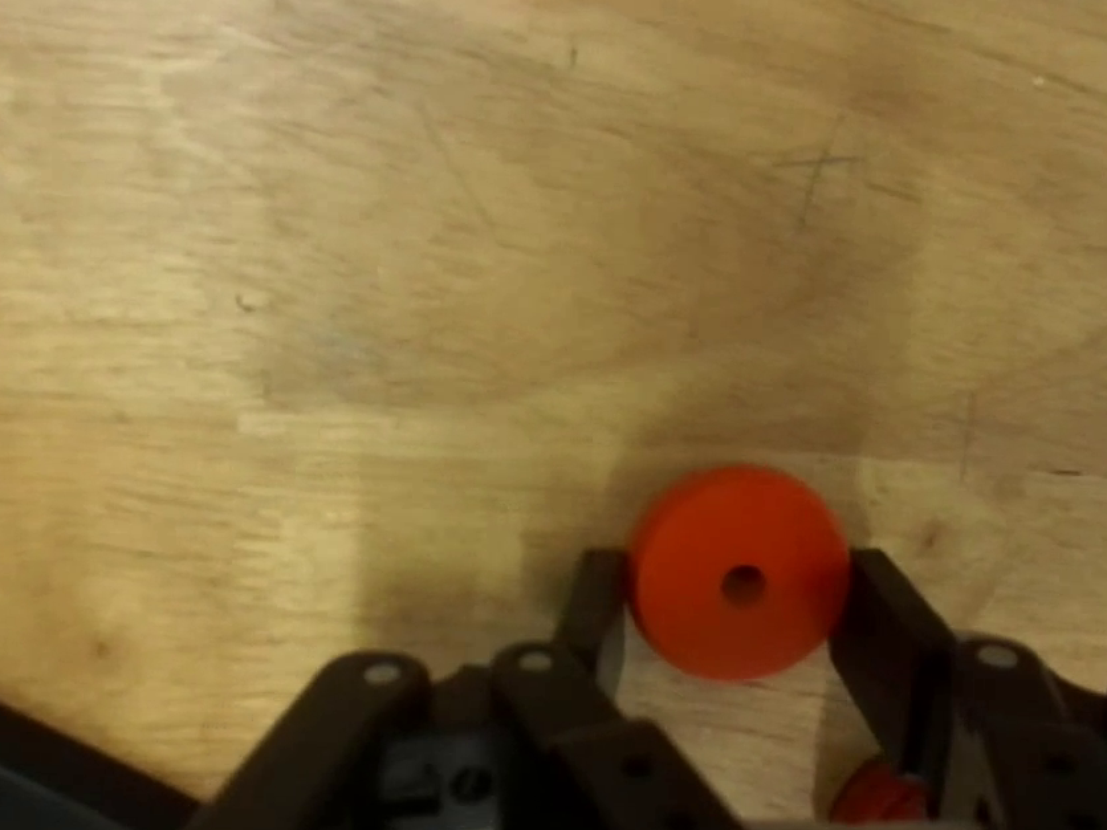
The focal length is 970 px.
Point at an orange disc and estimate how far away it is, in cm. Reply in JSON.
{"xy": [741, 554], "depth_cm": 15.4}
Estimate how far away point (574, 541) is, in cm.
16.2
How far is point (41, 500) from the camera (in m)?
0.15
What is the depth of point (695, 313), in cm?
15.2
